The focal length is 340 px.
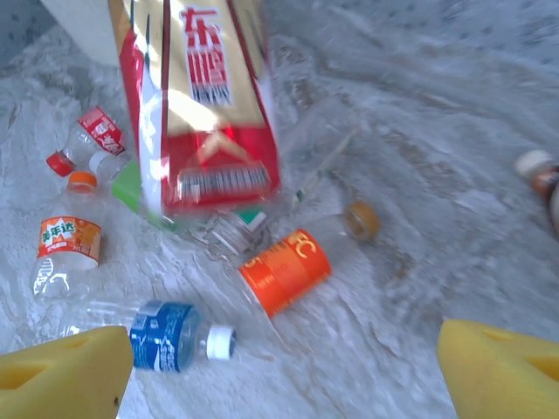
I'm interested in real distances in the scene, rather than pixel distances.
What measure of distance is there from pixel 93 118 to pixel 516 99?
0.547 meters

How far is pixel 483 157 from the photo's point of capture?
0.413 meters

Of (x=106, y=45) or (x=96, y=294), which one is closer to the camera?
(x=96, y=294)

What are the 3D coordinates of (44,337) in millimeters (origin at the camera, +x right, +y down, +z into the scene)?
(-259, 140, 370)

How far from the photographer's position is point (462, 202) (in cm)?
39.0

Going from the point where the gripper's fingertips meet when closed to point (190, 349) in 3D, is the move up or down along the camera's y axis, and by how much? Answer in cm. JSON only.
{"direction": "down", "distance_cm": 9.2}

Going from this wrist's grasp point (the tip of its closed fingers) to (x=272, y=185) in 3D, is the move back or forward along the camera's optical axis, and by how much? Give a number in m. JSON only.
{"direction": "forward", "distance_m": 0.057}

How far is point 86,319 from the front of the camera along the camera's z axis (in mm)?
374

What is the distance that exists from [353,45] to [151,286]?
445 mm

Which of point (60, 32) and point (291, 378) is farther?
point (60, 32)

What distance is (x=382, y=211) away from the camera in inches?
15.57

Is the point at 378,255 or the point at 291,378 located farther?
the point at 378,255

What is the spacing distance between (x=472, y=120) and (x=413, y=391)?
33.4 cm

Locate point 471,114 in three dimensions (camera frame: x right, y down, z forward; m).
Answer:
(0.249, -0.124, 0.442)

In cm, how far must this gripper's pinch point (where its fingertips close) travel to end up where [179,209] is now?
7.5

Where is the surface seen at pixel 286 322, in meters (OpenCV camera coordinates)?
(0.006, 0.117, 0.352)

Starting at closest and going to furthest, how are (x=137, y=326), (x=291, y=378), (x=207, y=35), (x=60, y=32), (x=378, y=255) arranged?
1. (x=207, y=35)
2. (x=137, y=326)
3. (x=291, y=378)
4. (x=378, y=255)
5. (x=60, y=32)

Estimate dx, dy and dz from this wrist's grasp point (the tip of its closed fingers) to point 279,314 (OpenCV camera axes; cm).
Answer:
(-0.2, 7.4, 26.3)

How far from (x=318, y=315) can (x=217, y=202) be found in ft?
0.800

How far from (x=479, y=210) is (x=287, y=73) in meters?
0.321

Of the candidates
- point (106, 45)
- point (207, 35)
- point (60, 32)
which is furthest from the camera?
point (60, 32)

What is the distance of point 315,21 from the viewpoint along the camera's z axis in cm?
55.1

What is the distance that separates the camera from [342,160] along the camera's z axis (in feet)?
1.416

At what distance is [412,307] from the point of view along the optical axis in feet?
1.135

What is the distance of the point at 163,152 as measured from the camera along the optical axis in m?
0.139

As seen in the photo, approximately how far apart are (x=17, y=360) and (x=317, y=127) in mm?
425

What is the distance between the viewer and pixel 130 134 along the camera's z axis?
1.579 ft
